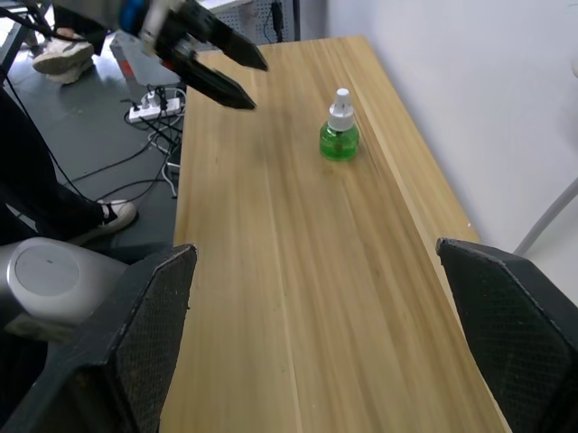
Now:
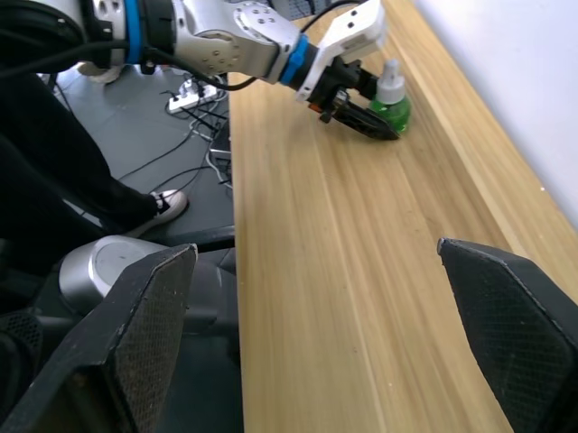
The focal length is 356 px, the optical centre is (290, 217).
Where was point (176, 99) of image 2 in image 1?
[137, 109]
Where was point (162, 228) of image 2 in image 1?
[106, 239]
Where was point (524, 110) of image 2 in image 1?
[457, 151]
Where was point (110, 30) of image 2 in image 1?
moved
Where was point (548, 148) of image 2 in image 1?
[475, 187]
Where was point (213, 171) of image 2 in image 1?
[167, 185]
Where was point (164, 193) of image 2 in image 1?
[113, 202]
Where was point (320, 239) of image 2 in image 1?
[259, 256]
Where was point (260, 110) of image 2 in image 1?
[215, 125]
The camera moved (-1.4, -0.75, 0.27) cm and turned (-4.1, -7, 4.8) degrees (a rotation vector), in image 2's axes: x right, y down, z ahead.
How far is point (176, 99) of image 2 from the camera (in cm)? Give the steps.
Match in image 1: (137, 109)
Lens distortion: small
With the camera's turn undone = (137, 109) rotated by (4.1, 7, -4.8) degrees = (174, 97)
Disparity in x = 174 - 176 = -2 px, too small to triangulate
Depth by eye ≈ 147.4 cm
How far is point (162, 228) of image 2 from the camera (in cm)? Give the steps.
Match in image 1: (106, 239)
Lens distortion: small
With the camera's turn undone = (106, 239) rotated by (4.1, 7, -4.8) degrees = (160, 226)
Disparity in x = 160 - 162 = -2 px, too small to triangulate
Depth by eye ≈ 115.8 cm
